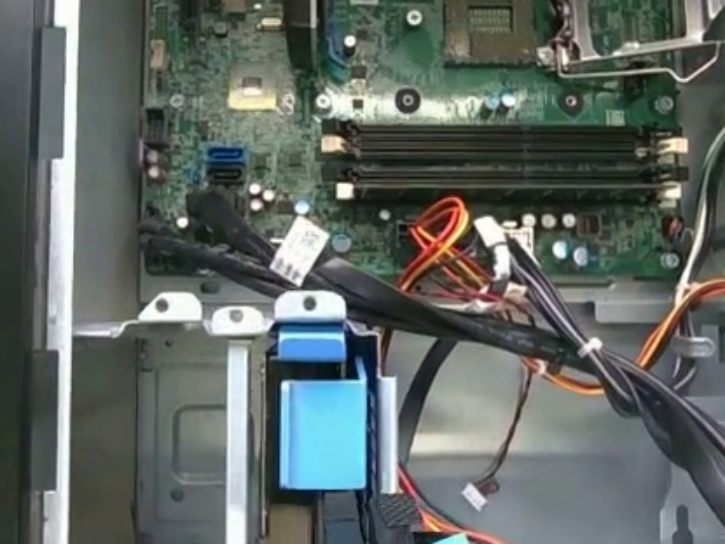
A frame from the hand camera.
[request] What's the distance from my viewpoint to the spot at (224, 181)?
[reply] Looks like 30.4 centimetres.
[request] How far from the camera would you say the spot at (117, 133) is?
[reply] It's roughly 26.7 centimetres from the lens.
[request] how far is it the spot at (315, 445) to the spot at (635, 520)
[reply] I get 22.9 centimetres.
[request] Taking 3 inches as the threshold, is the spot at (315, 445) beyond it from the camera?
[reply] yep
